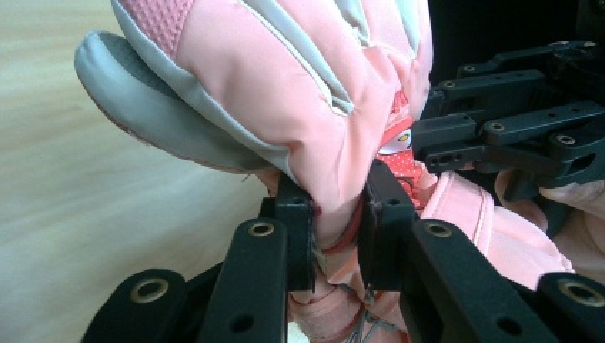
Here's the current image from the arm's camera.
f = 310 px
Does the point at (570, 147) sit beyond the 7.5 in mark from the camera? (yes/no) no
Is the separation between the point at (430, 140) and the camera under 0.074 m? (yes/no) no
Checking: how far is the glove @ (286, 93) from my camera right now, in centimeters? about 7.4 cm
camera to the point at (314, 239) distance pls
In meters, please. about 0.092 m
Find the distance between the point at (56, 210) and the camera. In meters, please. about 0.205 m
